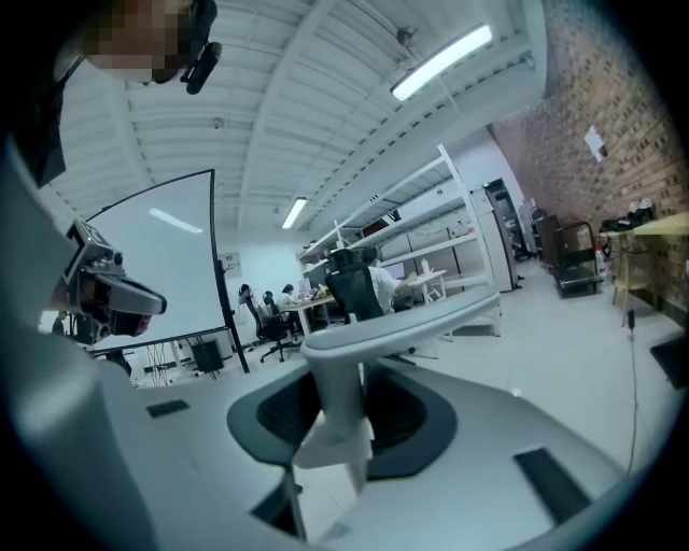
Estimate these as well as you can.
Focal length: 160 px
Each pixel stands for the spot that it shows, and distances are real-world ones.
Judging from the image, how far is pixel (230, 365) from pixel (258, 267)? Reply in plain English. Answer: Straight line: 213 cm.
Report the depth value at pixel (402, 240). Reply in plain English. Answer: Looks like 364 cm.
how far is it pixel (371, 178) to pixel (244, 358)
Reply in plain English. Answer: It's about 317 cm.
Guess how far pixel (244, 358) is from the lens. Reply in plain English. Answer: 65 cm.
